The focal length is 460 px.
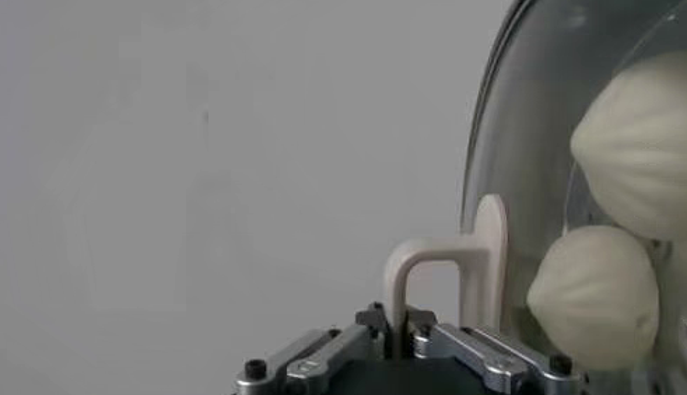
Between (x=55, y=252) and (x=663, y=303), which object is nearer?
(x=663, y=303)

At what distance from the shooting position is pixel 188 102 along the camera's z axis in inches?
19.96

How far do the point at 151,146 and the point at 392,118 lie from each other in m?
0.263

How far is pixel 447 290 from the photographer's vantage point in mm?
500

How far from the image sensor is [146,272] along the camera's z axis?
1.691 ft

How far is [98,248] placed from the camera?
20.43 inches

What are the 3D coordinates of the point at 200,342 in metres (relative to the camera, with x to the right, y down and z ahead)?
(-0.156, 0.160, 0.511)

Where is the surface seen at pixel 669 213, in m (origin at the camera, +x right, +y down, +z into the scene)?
(0.119, 0.006, 0.160)

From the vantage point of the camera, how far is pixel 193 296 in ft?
1.676

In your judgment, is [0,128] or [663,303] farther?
[0,128]

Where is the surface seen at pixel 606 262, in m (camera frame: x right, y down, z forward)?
(0.131, 0.032, 0.220)

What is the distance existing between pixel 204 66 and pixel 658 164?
1.483ft

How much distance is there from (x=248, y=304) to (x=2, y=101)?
34.9 centimetres

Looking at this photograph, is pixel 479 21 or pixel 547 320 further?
pixel 479 21

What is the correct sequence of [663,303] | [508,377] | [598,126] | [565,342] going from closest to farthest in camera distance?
1. [508,377]
2. [598,126]
3. [663,303]
4. [565,342]

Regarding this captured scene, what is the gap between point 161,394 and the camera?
1.690ft

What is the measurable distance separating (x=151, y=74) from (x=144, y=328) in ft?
0.909

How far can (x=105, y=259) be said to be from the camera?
1.701 feet

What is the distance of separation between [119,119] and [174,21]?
121mm

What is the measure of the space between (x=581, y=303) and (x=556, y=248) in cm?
3.6

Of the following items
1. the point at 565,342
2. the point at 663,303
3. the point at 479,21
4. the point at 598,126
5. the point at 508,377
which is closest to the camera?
the point at 508,377

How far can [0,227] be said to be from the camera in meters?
0.527

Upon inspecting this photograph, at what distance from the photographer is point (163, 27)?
505 millimetres
